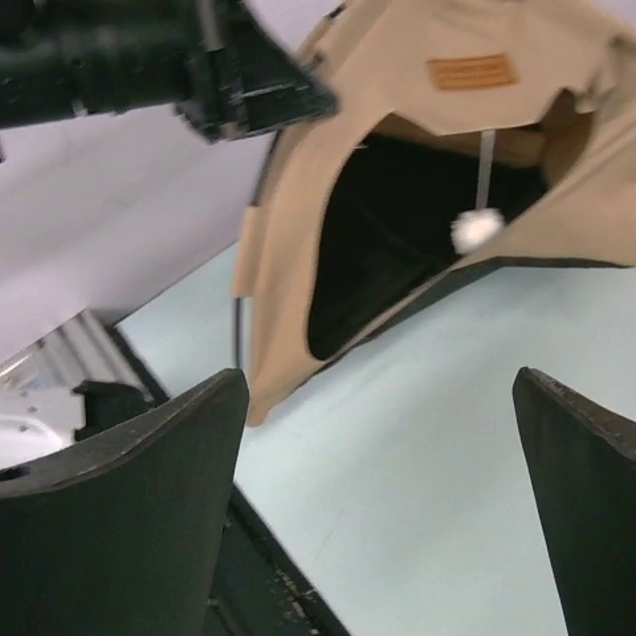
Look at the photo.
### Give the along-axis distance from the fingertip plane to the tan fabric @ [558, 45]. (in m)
roughly 0.33 metres

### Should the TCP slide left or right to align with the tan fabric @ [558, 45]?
right

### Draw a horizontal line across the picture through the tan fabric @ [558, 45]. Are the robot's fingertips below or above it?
below

